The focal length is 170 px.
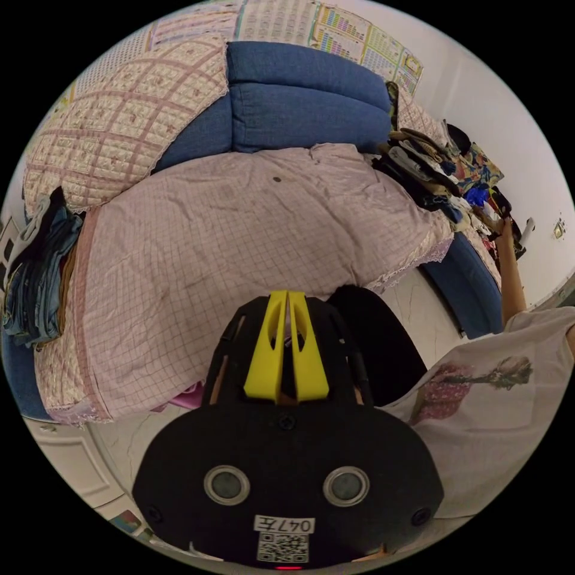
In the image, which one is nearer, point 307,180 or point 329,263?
point 329,263

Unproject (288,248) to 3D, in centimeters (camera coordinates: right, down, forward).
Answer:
(-2.1, -26.3, 97.1)

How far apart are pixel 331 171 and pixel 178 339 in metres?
1.974

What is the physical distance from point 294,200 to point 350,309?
0.894 m

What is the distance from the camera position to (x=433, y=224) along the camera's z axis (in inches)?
59.26

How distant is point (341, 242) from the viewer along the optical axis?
1067 millimetres

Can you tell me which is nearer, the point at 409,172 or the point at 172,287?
the point at 172,287

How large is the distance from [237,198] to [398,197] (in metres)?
1.726

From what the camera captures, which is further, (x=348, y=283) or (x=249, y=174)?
(x=249, y=174)

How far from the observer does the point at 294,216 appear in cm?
109.5

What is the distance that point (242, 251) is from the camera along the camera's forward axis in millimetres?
912

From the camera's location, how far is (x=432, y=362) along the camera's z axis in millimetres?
2495

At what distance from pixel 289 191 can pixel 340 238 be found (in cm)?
57.7

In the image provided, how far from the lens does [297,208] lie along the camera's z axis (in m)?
1.137

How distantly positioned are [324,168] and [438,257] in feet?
7.510

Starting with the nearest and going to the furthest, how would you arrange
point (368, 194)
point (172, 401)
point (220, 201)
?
point (172, 401)
point (220, 201)
point (368, 194)

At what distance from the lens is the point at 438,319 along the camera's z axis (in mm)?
2871

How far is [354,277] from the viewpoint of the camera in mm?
989

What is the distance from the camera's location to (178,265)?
822mm

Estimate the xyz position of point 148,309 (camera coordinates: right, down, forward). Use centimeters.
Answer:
(-76.7, 8.5, 70.2)

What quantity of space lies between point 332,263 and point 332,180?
1035 mm

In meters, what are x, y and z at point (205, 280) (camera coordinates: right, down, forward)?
(-0.453, -0.071, 0.810)

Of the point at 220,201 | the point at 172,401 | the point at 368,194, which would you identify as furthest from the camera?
the point at 368,194
